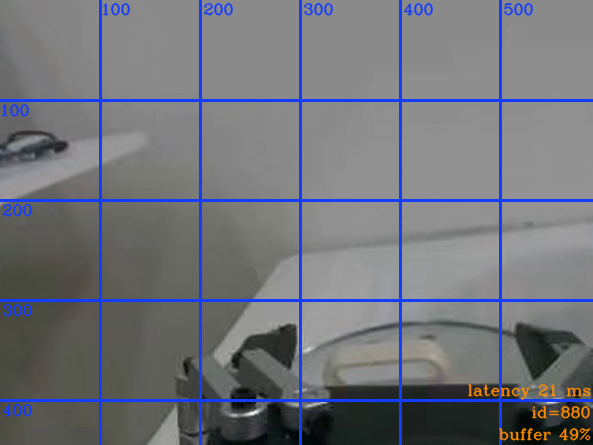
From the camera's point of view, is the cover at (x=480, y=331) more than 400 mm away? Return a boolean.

true

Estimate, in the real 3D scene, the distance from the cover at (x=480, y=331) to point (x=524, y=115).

approx. 298 mm

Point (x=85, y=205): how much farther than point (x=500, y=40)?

approx. 241 mm

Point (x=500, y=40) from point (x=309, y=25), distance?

approx. 233 mm

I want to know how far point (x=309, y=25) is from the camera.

approx. 671 mm

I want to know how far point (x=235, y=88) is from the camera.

approx. 727 mm

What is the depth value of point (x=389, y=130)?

approx. 685 mm

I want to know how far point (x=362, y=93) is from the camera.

approx. 680 mm

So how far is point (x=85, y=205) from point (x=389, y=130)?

approx. 464 mm

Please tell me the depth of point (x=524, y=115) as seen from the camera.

approx. 631 mm

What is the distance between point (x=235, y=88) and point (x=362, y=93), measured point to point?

approx. 169 mm

